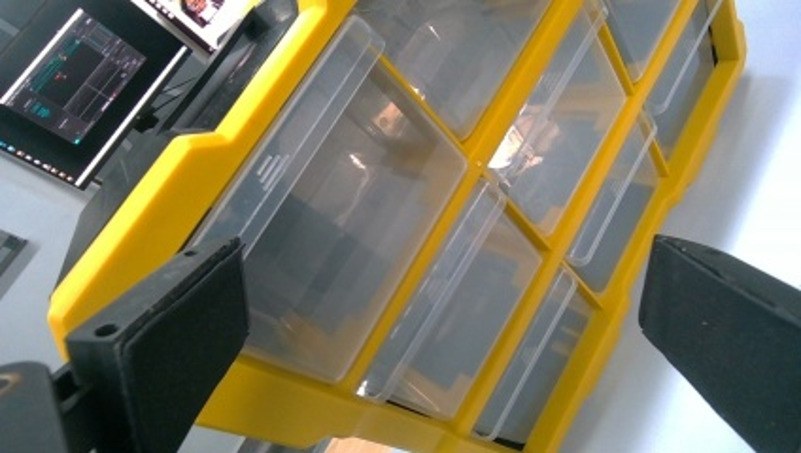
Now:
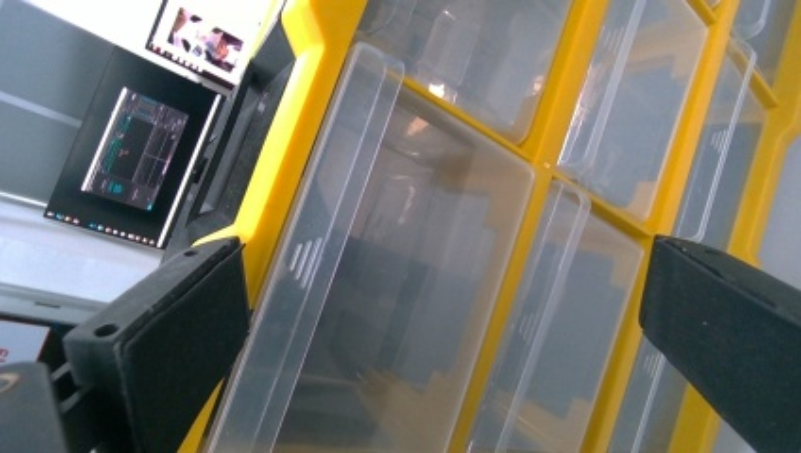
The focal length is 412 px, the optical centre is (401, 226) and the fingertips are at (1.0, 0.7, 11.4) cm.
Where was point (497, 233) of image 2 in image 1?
[428, 206]
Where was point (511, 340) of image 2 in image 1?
[417, 299]
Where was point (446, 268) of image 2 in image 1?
[377, 233]
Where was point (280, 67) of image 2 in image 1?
[278, 20]
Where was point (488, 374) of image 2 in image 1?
[391, 323]
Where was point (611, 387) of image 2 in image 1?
[490, 370]
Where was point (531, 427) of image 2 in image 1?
[417, 389]
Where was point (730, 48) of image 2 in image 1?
[640, 117]
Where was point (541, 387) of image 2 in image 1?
[433, 355]
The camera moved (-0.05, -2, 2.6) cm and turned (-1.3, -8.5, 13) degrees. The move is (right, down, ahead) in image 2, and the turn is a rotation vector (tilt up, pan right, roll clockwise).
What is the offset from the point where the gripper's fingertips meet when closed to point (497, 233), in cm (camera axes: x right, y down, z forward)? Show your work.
Match in image 1: (428, 206)
Lens distortion: small
With the camera's turn undone = (428, 206) rotated by (1.3, 8.5, -13) degrees = (484, 183)
Shift in y = 183 − 233 = -50 px
Pixels from centre = 183 − 226 = -43 px
Depth = (focal length × move down − pixels from centre × move ahead) / shift = (412 × (-2) − (-43) × 2.6) / (-50) = (-824 − (-111.8)) / (-50) = -712.2 / (-50) = 14.2 cm
Right of the camera = (x − centre x) × depth / focal length = (497 − 401) × 14.2 / 412 = 3.3 cm
Down from the camera = (y − centre y) × depth / focal length = (233 − 226) × 14.2 / 412 = 0.2 cm
Offset = (right, down, depth) − fingertips = (3.3, 0.2, 14.2) − (1.0, 0.7, 11.4) = (2.3, -0.5, 2.8) cm
Between the fingers? no
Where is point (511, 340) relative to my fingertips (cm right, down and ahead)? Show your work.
Match in image 1: (417, 299)
Lens distortion: small
With the camera's turn undone = (417, 299) rotated by (1.3, 8.5, -13) degrees = (494, 278)
Shift in y = 278 − 340 = -62 px
Pixels from centre = 278 − 226 = 52 px
Depth = (focal length × move down − pixels from centre × move ahead) / shift = (412 × (-2) − 52 × 2.6) / (-62) = (-824 − 135.2) / (-62) = -959.2 / (-62) = 15.5 cm
Right of the camera = (x − centre x) × depth / focal length = (511 − 401) × 15.5 / 412 = 4.1 cm
Down from the camera = (y − centre y) × depth / focal length = (340 − 226) × 15.5 / 412 = 4.3 cm
Offset = (right, down, depth) − fingertips = (4.1, 4.3, 15.5) − (1.0, 0.7, 11.4) = (3.1, 3.6, 4.1) cm
Between the fingers? no
